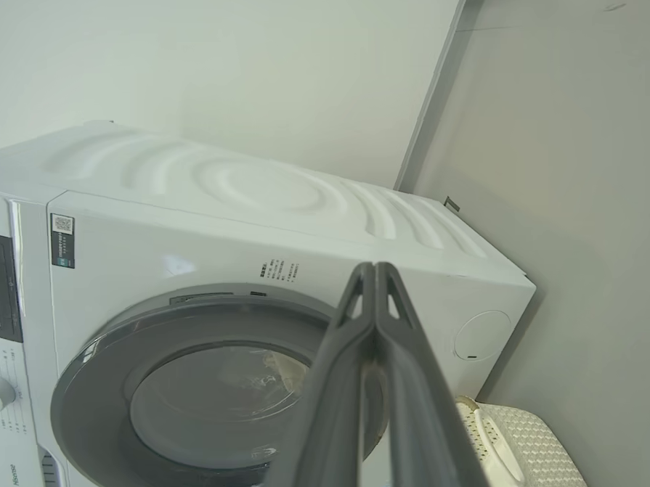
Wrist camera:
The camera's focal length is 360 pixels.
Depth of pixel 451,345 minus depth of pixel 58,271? 4 inches
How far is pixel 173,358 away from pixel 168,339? 2 inches
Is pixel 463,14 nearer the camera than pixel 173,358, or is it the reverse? pixel 173,358
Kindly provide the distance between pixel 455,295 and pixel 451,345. 4 inches
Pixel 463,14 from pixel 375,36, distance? 10 inches
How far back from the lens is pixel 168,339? 19 inches
